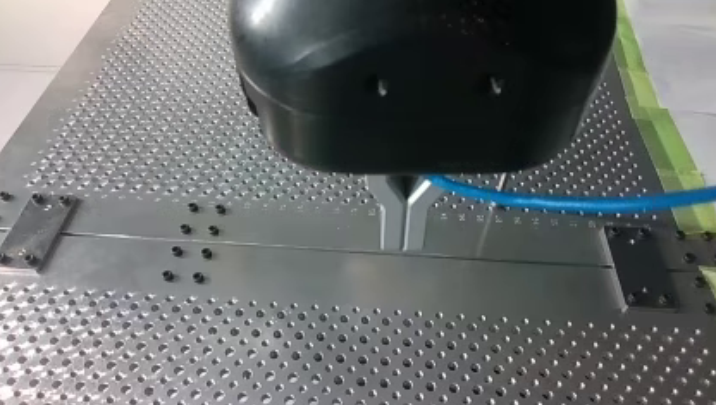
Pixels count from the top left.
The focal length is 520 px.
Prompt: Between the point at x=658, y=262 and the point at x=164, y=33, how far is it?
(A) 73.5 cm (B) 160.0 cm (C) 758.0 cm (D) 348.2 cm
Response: (A)

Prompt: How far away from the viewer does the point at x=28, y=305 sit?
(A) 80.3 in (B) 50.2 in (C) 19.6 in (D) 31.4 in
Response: (C)

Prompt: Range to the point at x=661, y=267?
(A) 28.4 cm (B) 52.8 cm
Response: (B)

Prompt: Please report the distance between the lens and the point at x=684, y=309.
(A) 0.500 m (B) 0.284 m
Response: (A)

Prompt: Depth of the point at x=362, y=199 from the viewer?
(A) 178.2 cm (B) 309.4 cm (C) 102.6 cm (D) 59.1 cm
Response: (D)

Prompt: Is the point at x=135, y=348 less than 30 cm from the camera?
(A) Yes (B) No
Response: (B)

